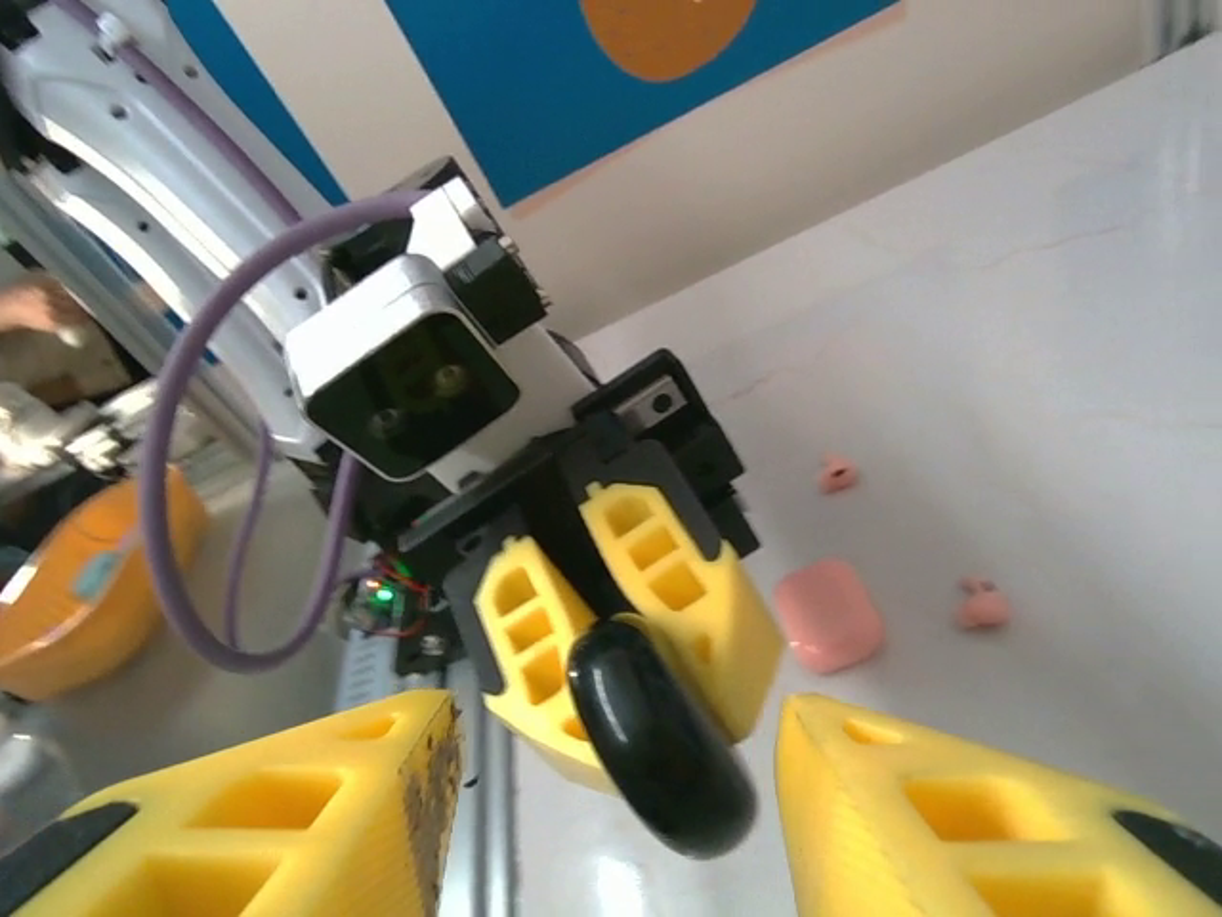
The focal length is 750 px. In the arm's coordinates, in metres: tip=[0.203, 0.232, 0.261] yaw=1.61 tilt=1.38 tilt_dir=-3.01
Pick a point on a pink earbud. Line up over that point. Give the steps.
Pink earbud: at (984, 604)
Spot straight below the gripper: below the image
Gap right in the image: about 0.082 m
Gap up in the image: about 0.176 m
Image right, in the arm's axes = (cos(yaw), sin(yaw)) = (cos(1.61), sin(1.61)) = (-0.039, 0.999)
Image up, in the arm's axes = (-sin(yaw), cos(yaw)) = (-0.999, -0.039)
Move = gap right * image right + gap up * image up = 0.082 * (-0.039, 0.999) + 0.176 * (-0.999, -0.039) = (-0.179, 0.075) m
Target = tip + move = (0.203, 0.232) + (-0.179, 0.075) = (0.024, 0.307) m
Length of the move = sqrt((-0.179)^2 + 0.075^2) = 0.194 m
Lined up already (within 0.02 m)? 0.194 >= 0.02, so no
